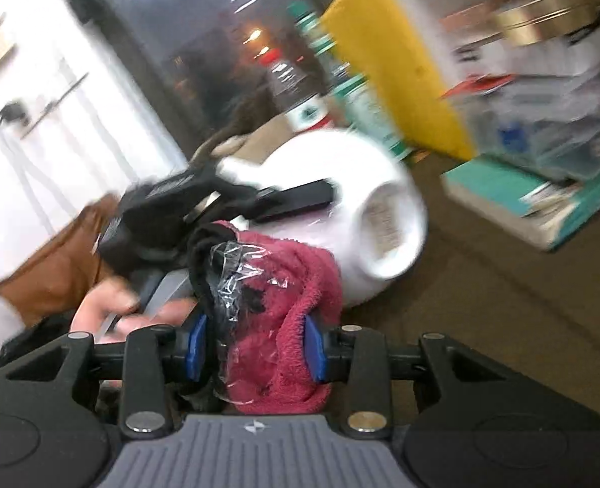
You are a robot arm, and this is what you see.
<question>Tell me the distance between the camera and the fuzzy magenta cloth at pixel (295, 298).
(1) 2.3 inches
(2) 9.4 inches
(3) 1.1 inches
(4) 4.6 inches</question>
<answer>(4)</answer>
<question>distance from camera to the green bottle at pixel (363, 97)?
(1) 16.0 inches
(2) 8.0 inches</question>
<answer>(1)</answer>
<question>Quick one: depth of the yellow panel at pixel (396, 62)?
(1) 13.7 inches
(2) 9.4 inches
(3) 6.5 inches</question>
<answer>(1)</answer>
<question>is the spot at pixel (169, 48) behind the spot at pixel (497, 296) depth-wise
(1) Yes
(2) No</question>
<answer>(1)</answer>
